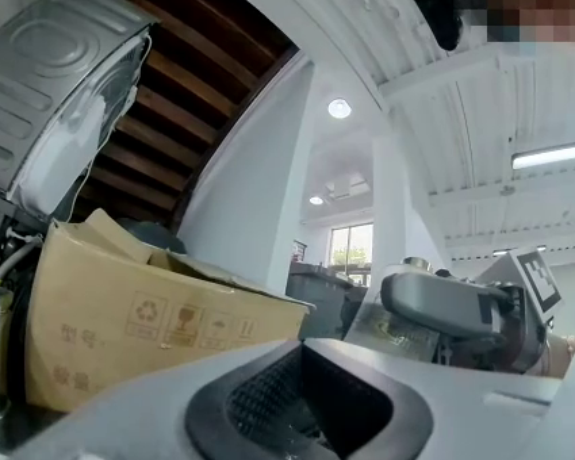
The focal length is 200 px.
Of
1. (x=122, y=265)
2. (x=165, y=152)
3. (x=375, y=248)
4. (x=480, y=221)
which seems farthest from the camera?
(x=480, y=221)

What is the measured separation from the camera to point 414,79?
4.167ft

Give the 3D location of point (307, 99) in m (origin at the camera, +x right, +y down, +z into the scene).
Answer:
(0.111, -0.779, 1.100)

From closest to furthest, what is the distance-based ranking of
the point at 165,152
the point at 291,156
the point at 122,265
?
the point at 122,265
the point at 291,156
the point at 165,152

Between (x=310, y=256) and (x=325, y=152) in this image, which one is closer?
(x=325, y=152)

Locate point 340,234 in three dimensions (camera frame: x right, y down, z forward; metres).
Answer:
(1.330, 0.114, 5.024)

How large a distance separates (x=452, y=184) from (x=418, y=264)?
324.9 cm

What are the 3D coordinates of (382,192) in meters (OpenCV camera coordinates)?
(0.754, -0.306, 1.523)

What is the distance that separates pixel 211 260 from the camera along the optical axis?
1.179 meters

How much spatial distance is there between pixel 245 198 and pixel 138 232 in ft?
2.095

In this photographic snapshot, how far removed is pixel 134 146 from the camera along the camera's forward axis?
5.210 feet

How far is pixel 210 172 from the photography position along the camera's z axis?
216.2 centimetres

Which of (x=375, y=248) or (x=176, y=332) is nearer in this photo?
(x=176, y=332)

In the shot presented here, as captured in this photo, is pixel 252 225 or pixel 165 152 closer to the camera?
pixel 252 225

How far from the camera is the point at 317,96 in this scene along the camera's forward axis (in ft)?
3.864

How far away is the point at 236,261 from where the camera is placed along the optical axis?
0.947 meters

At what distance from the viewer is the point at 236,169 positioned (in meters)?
1.492

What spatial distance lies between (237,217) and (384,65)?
170.5 cm

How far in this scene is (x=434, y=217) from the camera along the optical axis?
9.960ft

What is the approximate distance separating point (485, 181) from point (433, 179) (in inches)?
31.11

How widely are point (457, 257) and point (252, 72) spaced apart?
597.5 cm

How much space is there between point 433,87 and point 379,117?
52.4 centimetres

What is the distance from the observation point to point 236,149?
5.679ft
